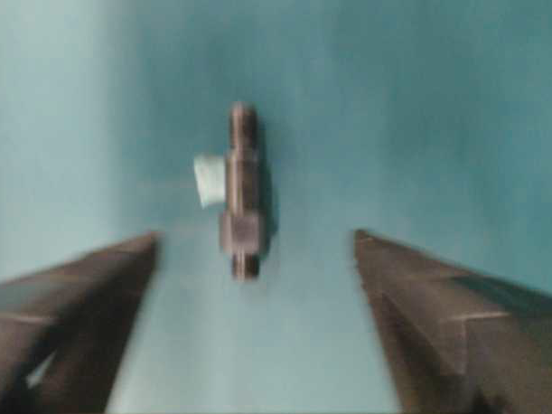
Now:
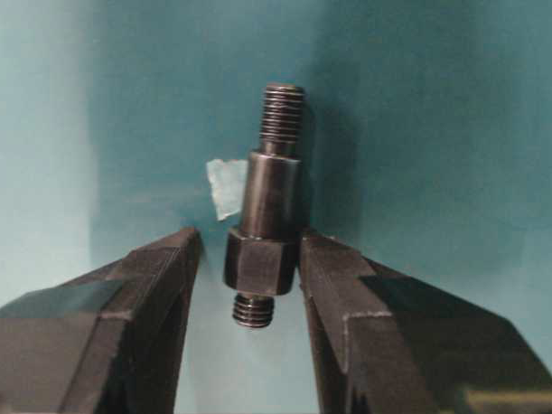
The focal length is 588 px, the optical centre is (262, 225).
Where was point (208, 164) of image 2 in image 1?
[194, 162]
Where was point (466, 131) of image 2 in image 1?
[373, 138]
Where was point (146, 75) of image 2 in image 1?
[153, 98]
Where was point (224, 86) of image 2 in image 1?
[206, 106]
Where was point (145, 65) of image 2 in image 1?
[152, 91]
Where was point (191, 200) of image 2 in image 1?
[181, 186]
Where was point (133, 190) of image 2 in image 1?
[140, 179]
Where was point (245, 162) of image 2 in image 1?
[222, 160]
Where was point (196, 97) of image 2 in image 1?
[186, 113]
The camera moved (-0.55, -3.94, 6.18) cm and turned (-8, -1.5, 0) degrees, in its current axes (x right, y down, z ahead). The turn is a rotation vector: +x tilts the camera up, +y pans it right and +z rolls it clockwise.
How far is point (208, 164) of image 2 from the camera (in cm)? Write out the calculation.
Same point in image 1: (194, 162)
Lens distortion: small
Without the rotation = (194, 162) rotated by (8, 1.5, 0) degrees = (208, 77)
Shift in y = 77 − 164 = -87 px
Pixels from centre = 77 − 225 = -148 px
Depth = (focal length × move down − pixels from centre × move ahead) / shift = (588 × (-3.94) − (-148) × 6.18) / (-87) = (-2316.72 − (-914.64)) / (-87) = -1402.08 / (-87) = 16.1 cm
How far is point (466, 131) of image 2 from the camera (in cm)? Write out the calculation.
Same point in image 1: (373, 138)
Lens distortion: small
Without the rotation = (373, 138) rotated by (8, 1.5, 0) degrees = (393, 51)
Shift in y = 51 − 131 = -80 px
Pixels from centre = 51 − 225 = -174 px
Depth = (focal length × move down − pixels from centre × move ahead) / shift = (588 × (-3.94) − (-174) × 6.18) / (-80) = (-2316.72 − (-1075.32)) / (-80) = -1241.4 / (-80) = 15.5 cm
